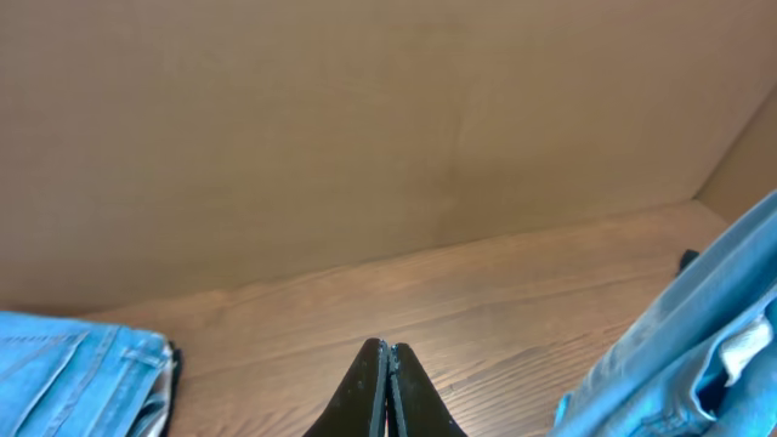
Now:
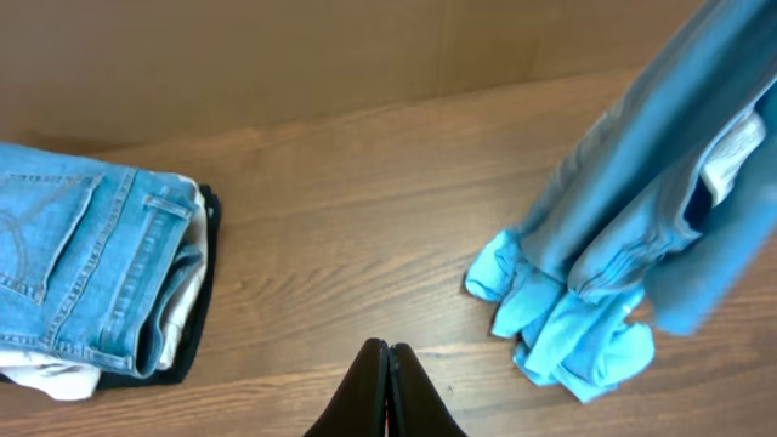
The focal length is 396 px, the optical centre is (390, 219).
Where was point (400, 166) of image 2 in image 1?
[344, 317]
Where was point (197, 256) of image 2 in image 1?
[161, 404]
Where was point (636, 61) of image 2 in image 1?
[520, 229]
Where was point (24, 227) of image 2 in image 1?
[2, 384]
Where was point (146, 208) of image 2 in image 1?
[123, 359]
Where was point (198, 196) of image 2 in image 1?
[167, 349]
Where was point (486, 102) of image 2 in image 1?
[412, 263]
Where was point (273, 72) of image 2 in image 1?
[241, 245]
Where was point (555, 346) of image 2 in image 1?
out of view
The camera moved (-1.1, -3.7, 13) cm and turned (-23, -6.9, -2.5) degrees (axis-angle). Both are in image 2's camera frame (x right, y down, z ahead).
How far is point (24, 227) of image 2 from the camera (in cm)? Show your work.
In image 1: (2, 384)
Lens distortion: small
With the camera's turn undone = (2, 384) rotated by (23, 6.9, 2.5) degrees = (104, 196)
Shift in x = 104 - 24 = 80 px
Pixels from centre = 104 - 390 = -286 px
Depth = (focal length * move right - pixels from centre * move ahead) / shift = (396 * (-1.1) - (-286) * 13) / 80 = (-435.6 - (-3718)) / 80 = 3282.4 / 80 = 41.0 cm
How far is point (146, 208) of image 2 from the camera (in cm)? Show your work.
In image 1: (123, 359)
Lens distortion: small
With the camera's turn undone = (123, 359) rotated by (23, 6.9, 2.5) degrees = (196, 182)
Shift in x = 196 - 146 = 50 px
Pixels from centre = 196 - 390 = -194 px
Depth = (focal length * move right - pixels from centre * move ahead) / shift = (396 * (-1.1) - (-194) * 13) / 50 = (-435.6 - (-2522)) / 50 = 2086.4 / 50 = 41.7 cm
